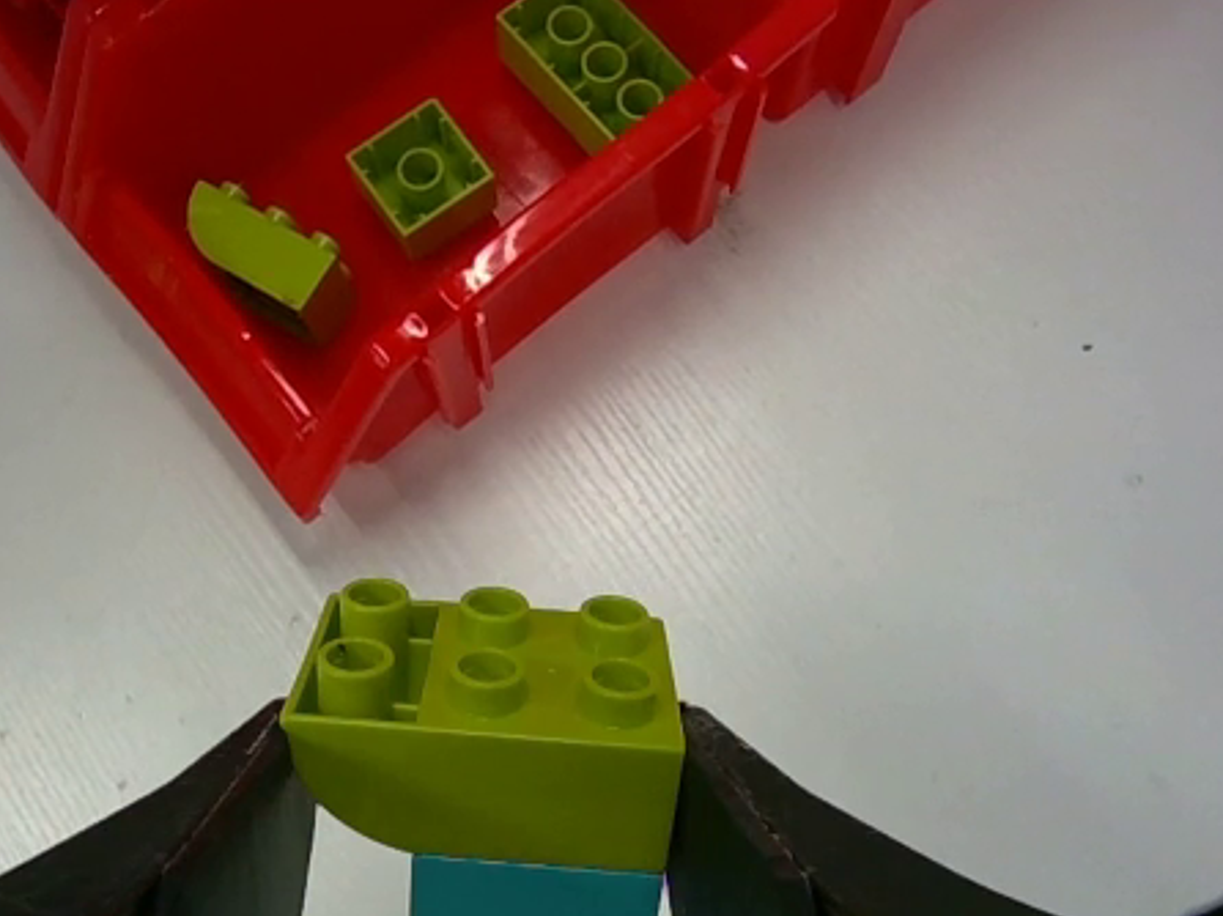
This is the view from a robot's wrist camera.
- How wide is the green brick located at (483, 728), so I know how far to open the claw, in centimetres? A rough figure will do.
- 5 centimetres.
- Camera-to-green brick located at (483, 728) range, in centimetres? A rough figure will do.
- 13 centimetres.
